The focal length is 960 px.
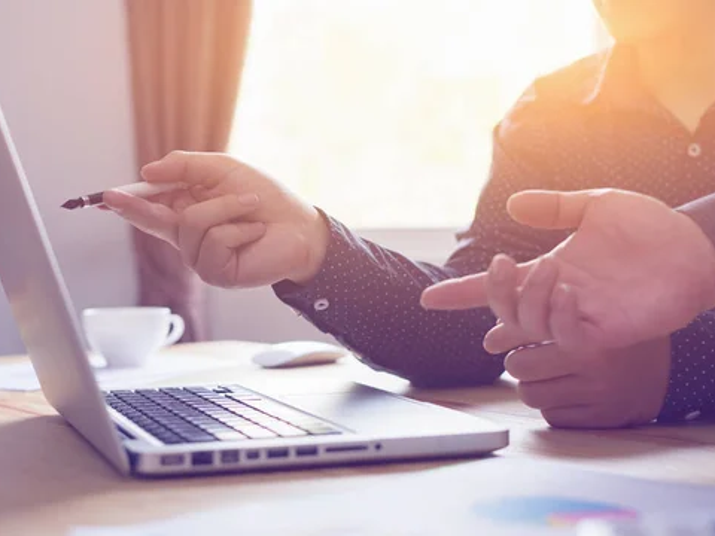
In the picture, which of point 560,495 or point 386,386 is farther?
point 386,386

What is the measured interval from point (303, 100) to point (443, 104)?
1.30 feet

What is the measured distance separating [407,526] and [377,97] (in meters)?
2.27

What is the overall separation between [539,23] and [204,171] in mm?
1909

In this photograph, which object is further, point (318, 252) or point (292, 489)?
point (318, 252)

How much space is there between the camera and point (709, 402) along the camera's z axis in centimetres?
83

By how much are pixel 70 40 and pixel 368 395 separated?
6.37 feet

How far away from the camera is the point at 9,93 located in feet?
7.94

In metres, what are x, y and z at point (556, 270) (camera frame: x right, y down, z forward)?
(0.13, 0.00, 0.62)

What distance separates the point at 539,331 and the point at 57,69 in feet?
6.95

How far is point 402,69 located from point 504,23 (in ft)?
0.99

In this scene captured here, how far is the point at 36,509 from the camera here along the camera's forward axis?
0.53m

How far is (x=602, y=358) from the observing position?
796mm

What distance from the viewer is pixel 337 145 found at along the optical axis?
2.70 metres

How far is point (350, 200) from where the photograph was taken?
2.70 m

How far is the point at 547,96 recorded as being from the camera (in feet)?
4.54

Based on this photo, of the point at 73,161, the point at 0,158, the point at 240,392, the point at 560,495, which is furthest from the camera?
the point at 73,161

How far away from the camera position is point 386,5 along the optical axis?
8.68 feet

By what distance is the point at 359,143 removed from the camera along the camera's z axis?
2.69 m

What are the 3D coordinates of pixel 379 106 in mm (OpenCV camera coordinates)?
(60, -452, 2673)

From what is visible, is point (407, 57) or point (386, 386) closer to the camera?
point (386, 386)

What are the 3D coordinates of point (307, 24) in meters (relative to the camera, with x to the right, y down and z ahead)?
(-0.14, -0.69, 2.70)

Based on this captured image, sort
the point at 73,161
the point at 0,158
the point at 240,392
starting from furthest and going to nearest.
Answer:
1. the point at 73,161
2. the point at 240,392
3. the point at 0,158
